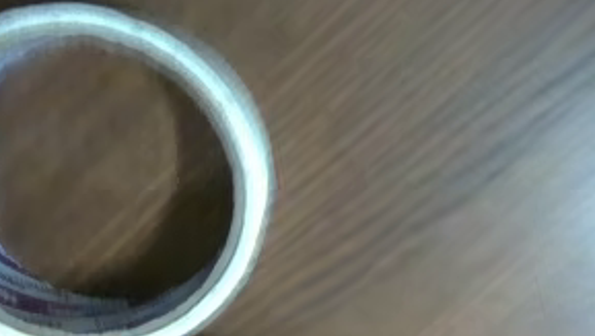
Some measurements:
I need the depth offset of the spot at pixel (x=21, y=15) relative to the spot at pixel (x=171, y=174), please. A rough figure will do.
-3cm.
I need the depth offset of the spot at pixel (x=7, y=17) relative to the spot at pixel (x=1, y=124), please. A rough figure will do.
-3cm.
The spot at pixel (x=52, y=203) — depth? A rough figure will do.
20cm.
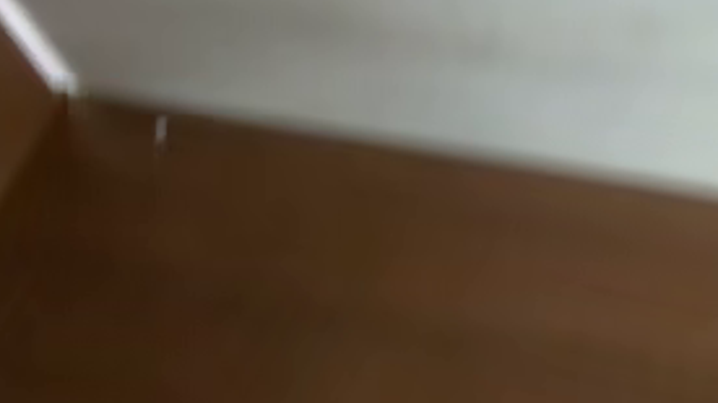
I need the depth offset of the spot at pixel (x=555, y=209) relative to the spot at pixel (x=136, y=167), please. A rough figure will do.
-12cm.
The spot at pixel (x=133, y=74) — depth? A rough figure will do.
81cm.
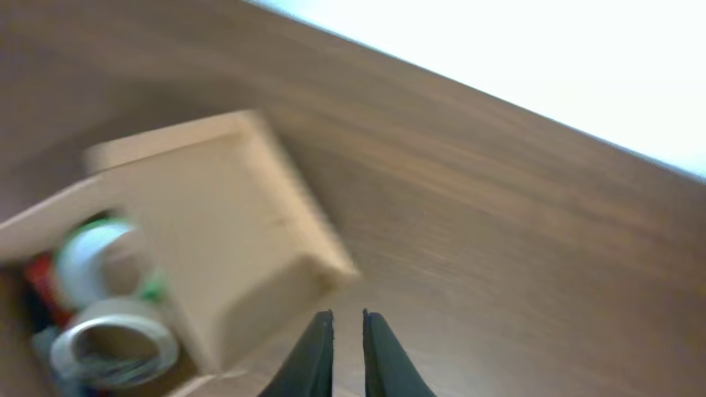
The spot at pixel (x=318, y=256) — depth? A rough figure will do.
38cm.
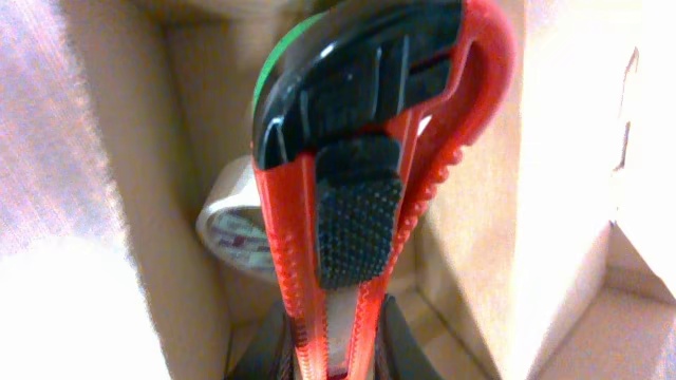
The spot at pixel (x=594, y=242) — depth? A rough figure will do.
19cm.
